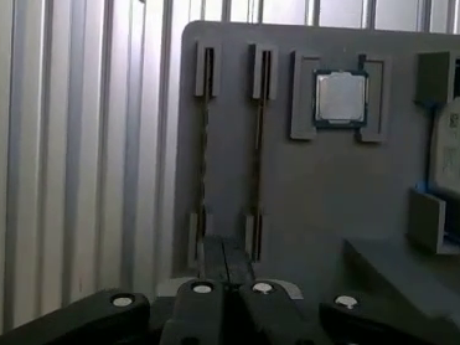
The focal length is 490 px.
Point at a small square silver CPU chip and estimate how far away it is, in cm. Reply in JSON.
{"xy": [340, 91], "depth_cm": 31.8}
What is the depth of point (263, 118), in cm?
32.7
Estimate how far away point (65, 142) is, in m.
0.33
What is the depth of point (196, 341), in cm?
8.7
